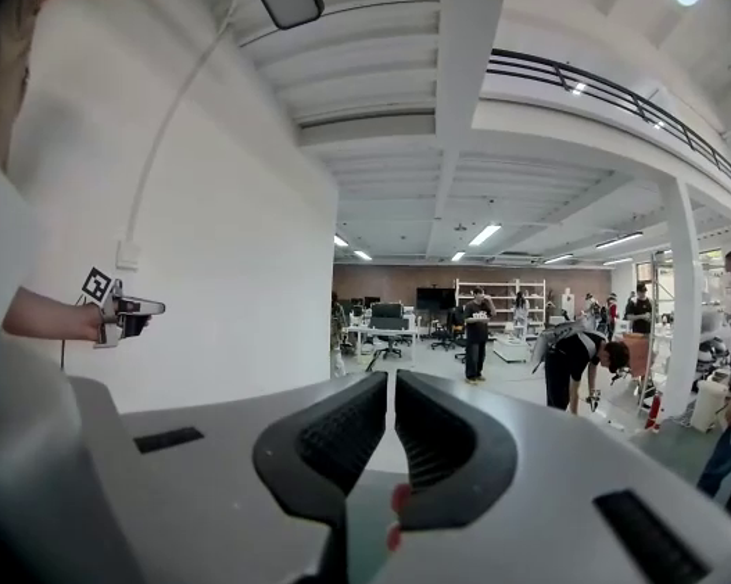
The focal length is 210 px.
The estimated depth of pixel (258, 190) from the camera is 120.7 centimetres.
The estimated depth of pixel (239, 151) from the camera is 98.3 centimetres.
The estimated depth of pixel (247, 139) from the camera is 100.8 centimetres.
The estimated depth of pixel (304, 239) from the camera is 183.0 centimetres.
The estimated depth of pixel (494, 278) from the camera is 491.6 centimetres.
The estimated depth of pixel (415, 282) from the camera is 533.2 centimetres.
